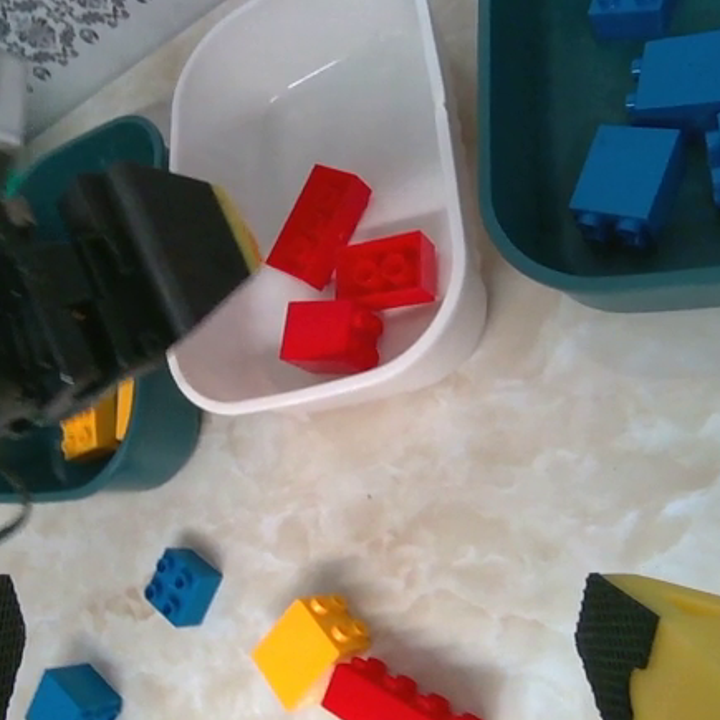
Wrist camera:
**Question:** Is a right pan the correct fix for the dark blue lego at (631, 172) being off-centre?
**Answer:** Yes

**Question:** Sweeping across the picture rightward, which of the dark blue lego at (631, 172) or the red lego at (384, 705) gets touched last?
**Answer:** The dark blue lego

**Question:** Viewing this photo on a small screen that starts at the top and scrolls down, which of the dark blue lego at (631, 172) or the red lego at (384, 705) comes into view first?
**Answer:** The dark blue lego

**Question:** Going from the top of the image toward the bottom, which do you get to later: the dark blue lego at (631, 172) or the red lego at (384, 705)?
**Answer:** The red lego

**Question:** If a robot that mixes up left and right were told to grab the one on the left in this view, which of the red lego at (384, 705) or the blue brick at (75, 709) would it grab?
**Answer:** The red lego

